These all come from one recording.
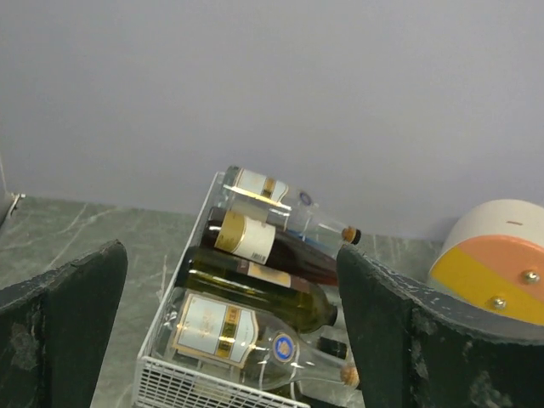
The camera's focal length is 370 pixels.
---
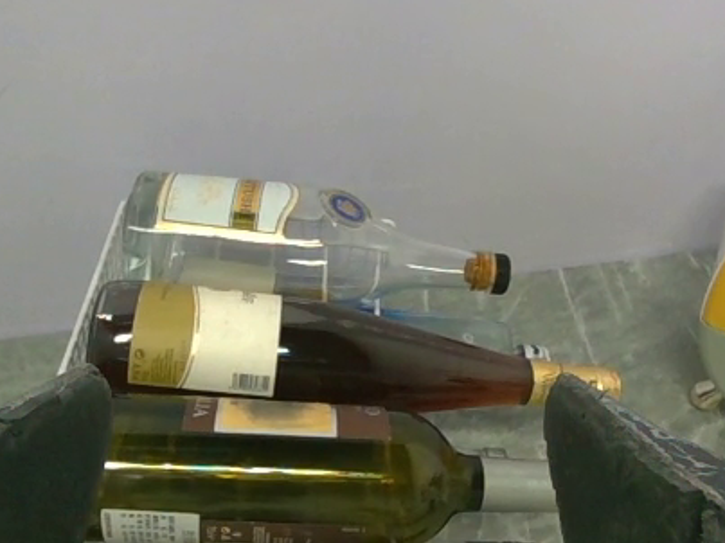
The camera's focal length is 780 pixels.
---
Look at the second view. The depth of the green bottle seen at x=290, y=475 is 36.9 cm.
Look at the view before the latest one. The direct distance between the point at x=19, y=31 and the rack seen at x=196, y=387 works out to 55.9 cm.
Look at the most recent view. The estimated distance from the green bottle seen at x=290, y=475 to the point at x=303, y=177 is 33.4 cm.
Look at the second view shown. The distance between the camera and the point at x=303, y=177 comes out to 65.2 cm.
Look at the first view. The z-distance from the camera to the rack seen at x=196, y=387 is 41.3 cm.
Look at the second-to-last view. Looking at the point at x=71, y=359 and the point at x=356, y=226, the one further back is the point at x=356, y=226.
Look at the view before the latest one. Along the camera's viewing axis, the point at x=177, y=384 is 42.7 cm out.
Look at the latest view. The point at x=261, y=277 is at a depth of 48.7 cm.
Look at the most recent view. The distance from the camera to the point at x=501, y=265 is 53.0 cm.
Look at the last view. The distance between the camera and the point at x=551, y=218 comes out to 76.2 cm.
